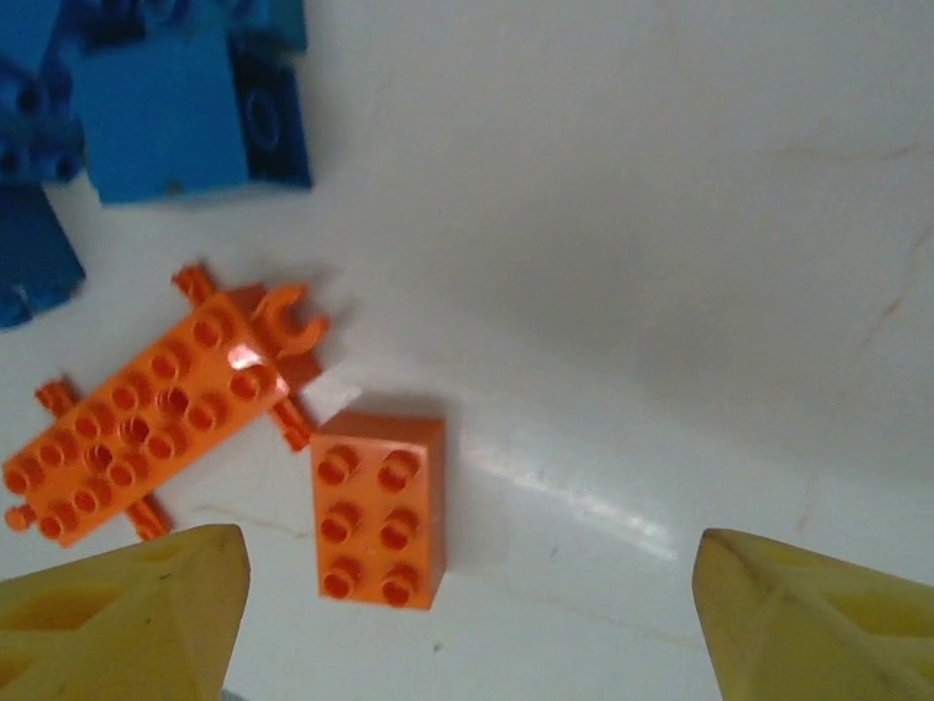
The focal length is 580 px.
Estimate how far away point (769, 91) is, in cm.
12.7
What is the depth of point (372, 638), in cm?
17.9
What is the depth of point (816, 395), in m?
0.139
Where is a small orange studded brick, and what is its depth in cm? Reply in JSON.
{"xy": [377, 466], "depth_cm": 14.3}
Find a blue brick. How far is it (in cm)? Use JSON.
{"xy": [202, 117], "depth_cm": 12.1}
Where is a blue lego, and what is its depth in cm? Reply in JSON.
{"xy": [40, 269], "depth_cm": 15.7}
